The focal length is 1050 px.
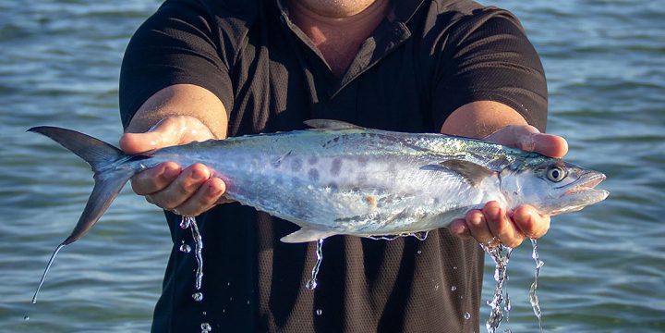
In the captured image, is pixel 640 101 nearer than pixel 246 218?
No

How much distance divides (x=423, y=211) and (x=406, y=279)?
61cm

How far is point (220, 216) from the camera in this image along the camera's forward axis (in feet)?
12.9

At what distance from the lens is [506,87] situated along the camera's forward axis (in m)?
3.88

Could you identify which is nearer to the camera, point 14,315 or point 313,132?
point 313,132

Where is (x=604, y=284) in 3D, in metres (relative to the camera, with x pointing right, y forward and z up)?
(1.72, 6.63, -0.74)

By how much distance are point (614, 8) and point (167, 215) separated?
10315mm

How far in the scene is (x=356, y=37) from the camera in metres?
4.18

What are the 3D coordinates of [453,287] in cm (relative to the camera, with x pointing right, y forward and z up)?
(46, 404, -46)

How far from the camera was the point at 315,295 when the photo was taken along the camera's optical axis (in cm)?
389

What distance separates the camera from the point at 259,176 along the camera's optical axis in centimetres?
343

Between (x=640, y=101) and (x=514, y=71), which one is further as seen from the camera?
(x=640, y=101)

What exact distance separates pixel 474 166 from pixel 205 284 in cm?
121

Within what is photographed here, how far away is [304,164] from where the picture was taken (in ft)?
11.2

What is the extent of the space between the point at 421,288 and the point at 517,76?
34.5 inches

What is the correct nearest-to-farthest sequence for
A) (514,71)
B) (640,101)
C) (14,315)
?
(514,71)
(14,315)
(640,101)

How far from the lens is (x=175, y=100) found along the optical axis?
145 inches

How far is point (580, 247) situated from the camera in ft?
23.2

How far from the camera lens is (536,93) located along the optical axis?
3.98 metres

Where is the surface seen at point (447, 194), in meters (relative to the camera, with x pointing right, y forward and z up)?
(0.37, 3.39, -0.09)

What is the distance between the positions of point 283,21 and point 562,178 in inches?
50.6

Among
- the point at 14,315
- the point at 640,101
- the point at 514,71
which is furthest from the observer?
the point at 640,101

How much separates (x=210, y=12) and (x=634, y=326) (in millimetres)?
3490
